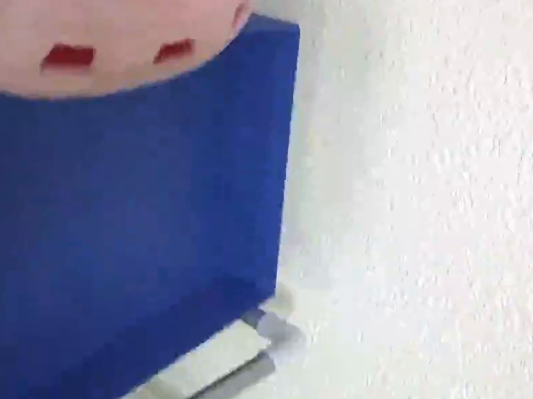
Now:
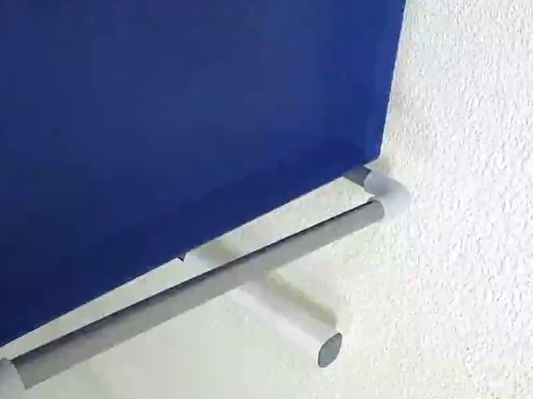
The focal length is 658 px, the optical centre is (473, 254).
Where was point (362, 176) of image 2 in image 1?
[257, 318]
